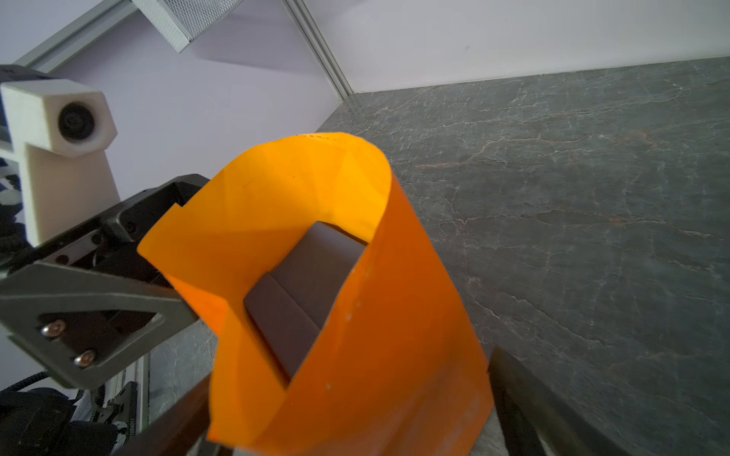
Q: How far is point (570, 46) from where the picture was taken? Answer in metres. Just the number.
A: 0.344
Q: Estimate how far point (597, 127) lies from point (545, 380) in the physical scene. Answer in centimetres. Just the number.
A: 25.3
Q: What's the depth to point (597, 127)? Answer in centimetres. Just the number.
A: 27.6
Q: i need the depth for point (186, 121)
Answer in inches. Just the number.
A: 22.0
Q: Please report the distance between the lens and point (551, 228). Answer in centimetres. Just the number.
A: 23.9
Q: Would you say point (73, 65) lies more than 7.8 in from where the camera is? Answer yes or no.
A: Yes.
